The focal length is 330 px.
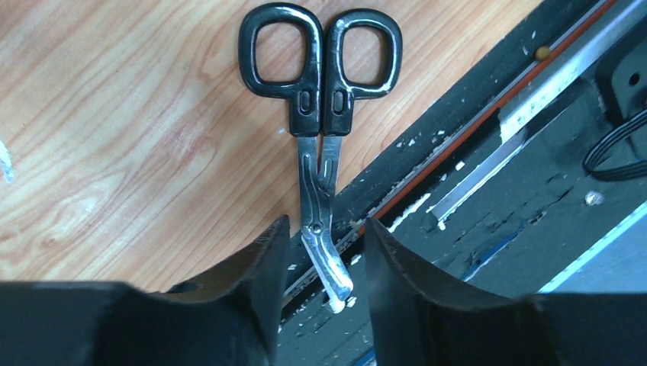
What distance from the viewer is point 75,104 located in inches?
4.50

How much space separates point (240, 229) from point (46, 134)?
0.257 feet

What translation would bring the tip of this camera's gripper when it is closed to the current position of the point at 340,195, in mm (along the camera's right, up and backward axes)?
(7, 13, -21)

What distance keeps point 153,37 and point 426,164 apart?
0.444 ft

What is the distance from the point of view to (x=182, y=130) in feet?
0.413

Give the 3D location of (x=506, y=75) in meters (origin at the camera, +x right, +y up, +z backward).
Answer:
(0.093, 0.058, -0.172)

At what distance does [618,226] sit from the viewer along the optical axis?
20.5cm

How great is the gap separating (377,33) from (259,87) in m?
0.051

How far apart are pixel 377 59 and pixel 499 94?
82 millimetres

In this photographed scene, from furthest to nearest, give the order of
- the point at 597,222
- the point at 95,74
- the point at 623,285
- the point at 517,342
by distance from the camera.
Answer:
the point at 623,285
the point at 597,222
the point at 95,74
the point at 517,342

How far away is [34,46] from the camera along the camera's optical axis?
0.105 meters

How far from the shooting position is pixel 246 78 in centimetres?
12.1

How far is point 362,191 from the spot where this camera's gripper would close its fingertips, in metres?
0.035

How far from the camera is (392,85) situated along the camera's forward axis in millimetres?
133

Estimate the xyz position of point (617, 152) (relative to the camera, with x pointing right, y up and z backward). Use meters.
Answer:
(0.157, 0.018, -0.177)

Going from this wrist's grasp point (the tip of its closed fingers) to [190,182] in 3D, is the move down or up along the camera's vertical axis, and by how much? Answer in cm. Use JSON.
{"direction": "up", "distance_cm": 1.9}

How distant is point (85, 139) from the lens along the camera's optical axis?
0.392ft

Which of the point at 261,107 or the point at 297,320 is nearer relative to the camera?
the point at 261,107

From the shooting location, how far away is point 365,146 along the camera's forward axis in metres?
0.146

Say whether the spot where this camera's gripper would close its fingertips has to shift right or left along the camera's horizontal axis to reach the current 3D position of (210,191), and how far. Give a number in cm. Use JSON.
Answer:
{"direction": "left", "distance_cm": 4.8}

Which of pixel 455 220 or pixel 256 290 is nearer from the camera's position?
pixel 256 290

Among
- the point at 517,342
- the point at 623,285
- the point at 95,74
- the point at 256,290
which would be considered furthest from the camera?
the point at 623,285

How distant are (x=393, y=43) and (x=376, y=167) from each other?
0.064 m

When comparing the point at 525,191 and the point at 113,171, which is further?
the point at 525,191

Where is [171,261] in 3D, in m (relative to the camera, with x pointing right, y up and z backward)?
(-0.071, -0.034, -0.147)

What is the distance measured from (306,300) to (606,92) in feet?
0.609

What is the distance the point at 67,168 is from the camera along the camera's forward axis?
122 millimetres
